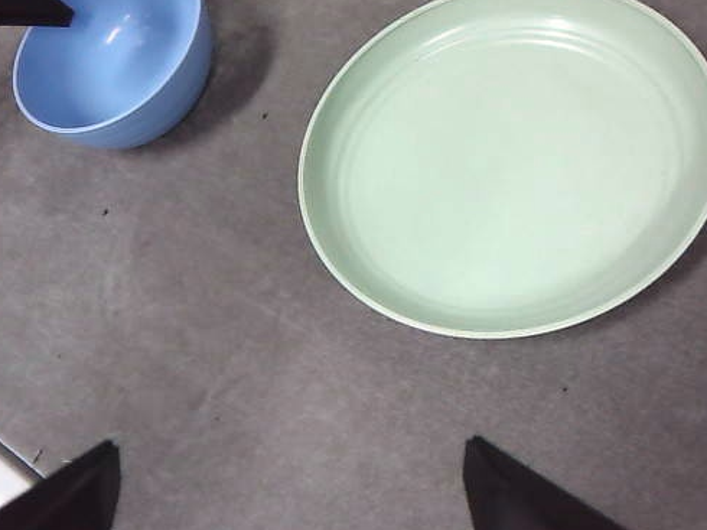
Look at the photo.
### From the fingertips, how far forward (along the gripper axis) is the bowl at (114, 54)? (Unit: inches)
Around 16 inches forward.

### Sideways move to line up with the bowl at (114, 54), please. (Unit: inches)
Maybe 5 inches to the left.

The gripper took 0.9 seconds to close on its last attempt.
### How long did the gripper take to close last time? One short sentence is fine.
The gripper took 0.9 seconds to close.

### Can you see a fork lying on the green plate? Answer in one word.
No

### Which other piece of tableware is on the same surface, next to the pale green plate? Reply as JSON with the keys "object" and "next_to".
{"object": "blue bowl", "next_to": "pale green plate"}

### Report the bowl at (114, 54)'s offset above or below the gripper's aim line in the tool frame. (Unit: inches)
The bowl at (114, 54) is 3 inches up.

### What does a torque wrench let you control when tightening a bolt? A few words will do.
How tightly it's turned

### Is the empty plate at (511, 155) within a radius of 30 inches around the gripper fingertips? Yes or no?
yes

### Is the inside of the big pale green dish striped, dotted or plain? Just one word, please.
Plain

